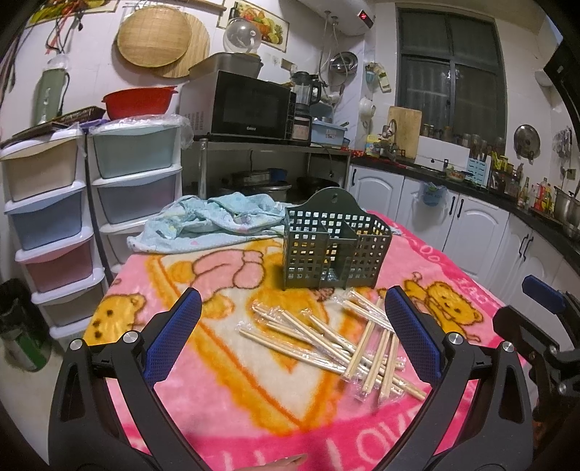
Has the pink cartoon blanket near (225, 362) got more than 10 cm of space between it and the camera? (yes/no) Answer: Yes
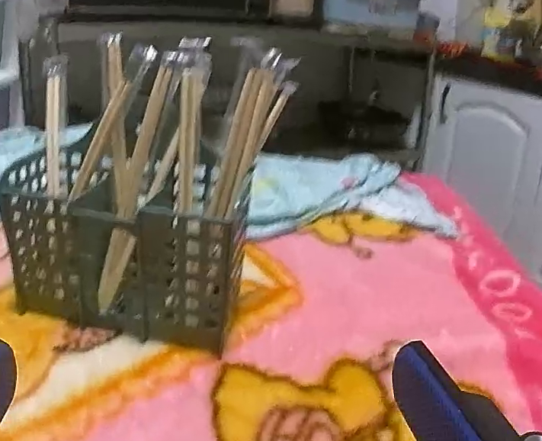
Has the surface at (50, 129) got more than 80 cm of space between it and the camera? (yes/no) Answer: No
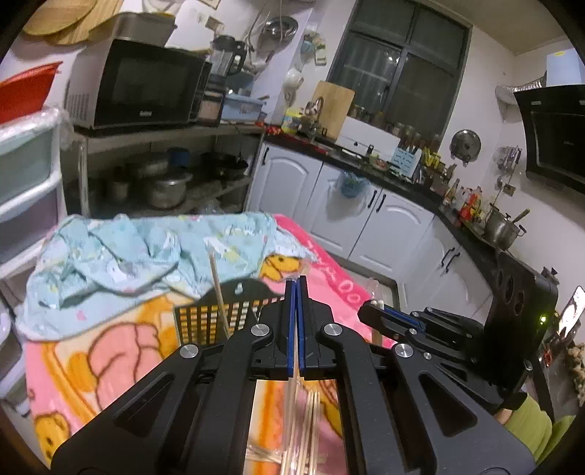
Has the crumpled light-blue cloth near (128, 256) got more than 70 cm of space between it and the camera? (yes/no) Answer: No
